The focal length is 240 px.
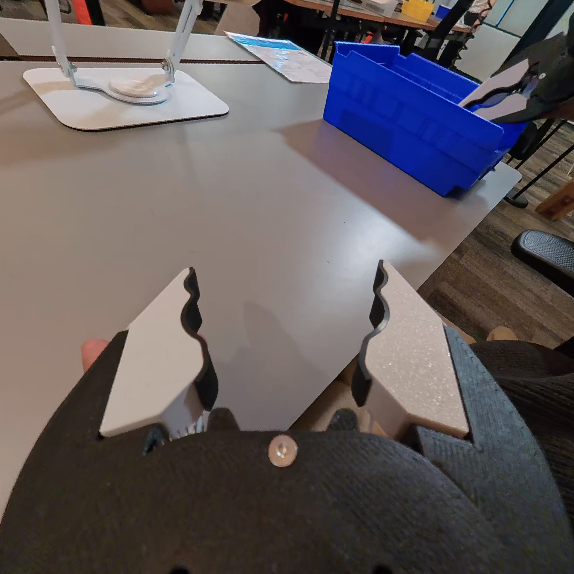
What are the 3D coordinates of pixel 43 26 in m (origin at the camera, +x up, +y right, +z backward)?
(0.446, -0.417, -0.412)

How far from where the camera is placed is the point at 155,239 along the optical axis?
21.5 cm

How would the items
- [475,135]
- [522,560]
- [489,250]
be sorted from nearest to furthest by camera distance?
[522,560], [475,135], [489,250]

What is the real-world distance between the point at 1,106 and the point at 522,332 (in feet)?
6.308

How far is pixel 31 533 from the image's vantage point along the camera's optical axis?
43 millimetres

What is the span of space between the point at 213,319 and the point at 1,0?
166.74 inches

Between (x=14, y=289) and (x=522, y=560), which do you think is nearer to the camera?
(x=522, y=560)

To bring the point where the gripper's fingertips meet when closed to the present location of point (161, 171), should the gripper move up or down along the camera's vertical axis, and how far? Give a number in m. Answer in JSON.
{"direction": "up", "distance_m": 0.115}

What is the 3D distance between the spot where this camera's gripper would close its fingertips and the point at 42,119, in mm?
352

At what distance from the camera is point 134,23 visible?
2659 mm

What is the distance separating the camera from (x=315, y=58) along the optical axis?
2.251ft

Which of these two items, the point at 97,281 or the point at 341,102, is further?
the point at 341,102

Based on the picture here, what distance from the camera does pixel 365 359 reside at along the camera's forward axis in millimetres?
75

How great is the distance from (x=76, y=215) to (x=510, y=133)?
638 mm

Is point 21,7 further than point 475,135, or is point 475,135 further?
point 21,7

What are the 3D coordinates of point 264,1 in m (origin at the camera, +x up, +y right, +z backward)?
(2.227, -0.179, -1.880)

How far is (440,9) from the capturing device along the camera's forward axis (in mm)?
3229

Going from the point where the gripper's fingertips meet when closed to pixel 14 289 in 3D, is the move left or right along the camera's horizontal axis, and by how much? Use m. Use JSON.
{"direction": "left", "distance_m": 0.188}

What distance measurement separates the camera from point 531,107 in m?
0.330

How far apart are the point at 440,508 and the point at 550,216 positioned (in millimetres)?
3149

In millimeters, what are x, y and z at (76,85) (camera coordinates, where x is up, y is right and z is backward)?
(266, -277, -318)

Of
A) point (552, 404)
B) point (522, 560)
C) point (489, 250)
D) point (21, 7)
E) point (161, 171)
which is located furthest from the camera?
point (21, 7)

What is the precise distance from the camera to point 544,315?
1397 mm

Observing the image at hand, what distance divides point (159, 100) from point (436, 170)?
41.8cm

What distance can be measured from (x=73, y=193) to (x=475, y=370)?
0.317m

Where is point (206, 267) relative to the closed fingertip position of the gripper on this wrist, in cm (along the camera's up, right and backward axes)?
(0.3, -7.1, -5.9)

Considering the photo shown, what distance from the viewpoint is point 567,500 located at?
12.6 centimetres
